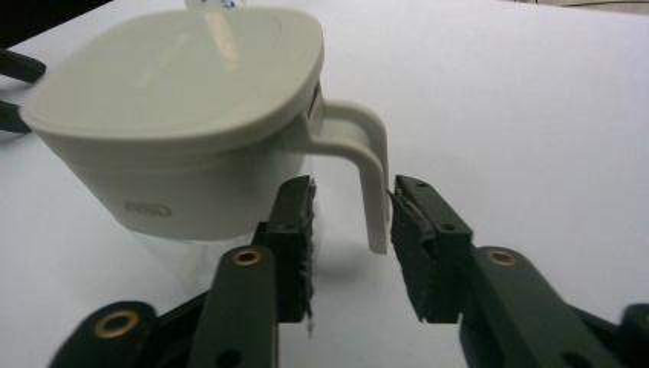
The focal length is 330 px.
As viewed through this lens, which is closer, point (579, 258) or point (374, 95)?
point (579, 258)

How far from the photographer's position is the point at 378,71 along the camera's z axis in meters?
0.297

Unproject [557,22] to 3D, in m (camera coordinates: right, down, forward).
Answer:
(0.229, -0.158, 0.323)

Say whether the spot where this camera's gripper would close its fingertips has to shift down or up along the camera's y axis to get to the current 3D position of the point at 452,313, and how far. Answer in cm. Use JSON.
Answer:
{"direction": "down", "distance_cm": 2.3}

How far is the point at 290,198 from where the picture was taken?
0.090 meters

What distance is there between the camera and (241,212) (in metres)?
0.099

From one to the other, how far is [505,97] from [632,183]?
0.327 ft

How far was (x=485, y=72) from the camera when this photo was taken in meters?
0.280

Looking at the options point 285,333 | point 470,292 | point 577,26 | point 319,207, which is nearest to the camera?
point 470,292

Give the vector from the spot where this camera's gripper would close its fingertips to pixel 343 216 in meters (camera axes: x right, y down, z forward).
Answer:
(0.003, 0.013, 0.087)

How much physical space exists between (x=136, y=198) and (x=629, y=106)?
0.314 meters

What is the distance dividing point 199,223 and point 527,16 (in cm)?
38.4

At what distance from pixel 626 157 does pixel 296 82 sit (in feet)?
0.742

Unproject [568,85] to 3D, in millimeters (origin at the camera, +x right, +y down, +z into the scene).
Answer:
(192, -77, 259)

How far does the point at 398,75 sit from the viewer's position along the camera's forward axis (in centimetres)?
28.9

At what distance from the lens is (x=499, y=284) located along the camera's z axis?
0.199 feet

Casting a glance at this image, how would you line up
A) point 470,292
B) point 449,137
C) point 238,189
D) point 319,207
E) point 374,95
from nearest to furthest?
point 470,292
point 238,189
point 319,207
point 449,137
point 374,95

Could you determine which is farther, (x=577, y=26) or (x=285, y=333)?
(x=577, y=26)

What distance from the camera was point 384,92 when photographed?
275 mm

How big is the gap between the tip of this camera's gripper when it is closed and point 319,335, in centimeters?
8.0

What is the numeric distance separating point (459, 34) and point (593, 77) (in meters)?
0.120

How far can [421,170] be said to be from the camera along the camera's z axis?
216mm

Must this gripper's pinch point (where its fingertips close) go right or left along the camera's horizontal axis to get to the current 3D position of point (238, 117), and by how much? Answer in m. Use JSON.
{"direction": "left", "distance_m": 0.032}

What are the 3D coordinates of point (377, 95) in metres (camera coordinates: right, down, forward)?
(0.044, -0.072, 0.274)

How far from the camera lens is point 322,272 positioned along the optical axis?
7.00 inches

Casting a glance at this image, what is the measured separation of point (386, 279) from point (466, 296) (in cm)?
10.2

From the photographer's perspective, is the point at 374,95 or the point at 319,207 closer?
the point at 319,207
